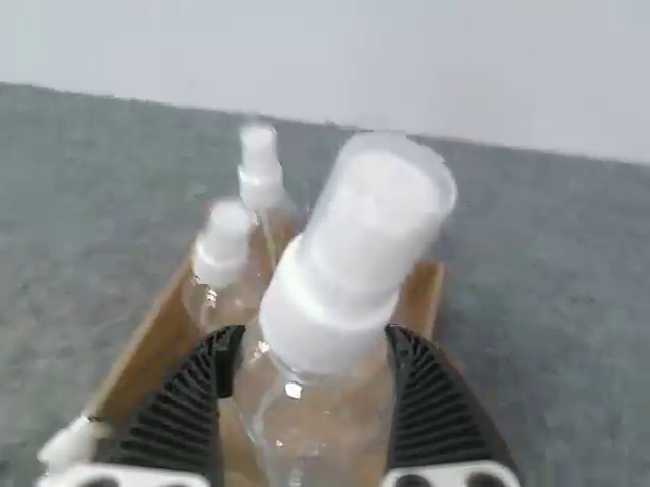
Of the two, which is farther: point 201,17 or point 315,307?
point 201,17

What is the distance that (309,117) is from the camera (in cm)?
50.0

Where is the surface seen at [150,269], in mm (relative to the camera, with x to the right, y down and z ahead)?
(-149, 21, 372)

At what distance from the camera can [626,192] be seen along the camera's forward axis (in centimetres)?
47.3

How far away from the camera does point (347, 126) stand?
19.87 inches

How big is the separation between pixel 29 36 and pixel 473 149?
471 millimetres

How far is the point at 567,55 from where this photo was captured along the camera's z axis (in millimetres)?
419

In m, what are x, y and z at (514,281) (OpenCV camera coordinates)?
(0.155, 0.032, 0.395)

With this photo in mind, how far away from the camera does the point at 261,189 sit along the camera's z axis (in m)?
0.262

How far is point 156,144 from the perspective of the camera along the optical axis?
0.461 metres

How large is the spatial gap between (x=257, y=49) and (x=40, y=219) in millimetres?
250

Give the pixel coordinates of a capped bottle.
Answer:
[350,255]

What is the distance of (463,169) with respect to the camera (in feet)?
1.566

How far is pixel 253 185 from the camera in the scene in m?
0.260

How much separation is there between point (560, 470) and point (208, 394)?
293 mm

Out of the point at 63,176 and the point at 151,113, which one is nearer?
the point at 63,176

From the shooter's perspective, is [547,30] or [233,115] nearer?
[547,30]

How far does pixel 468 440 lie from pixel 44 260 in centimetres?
38.2
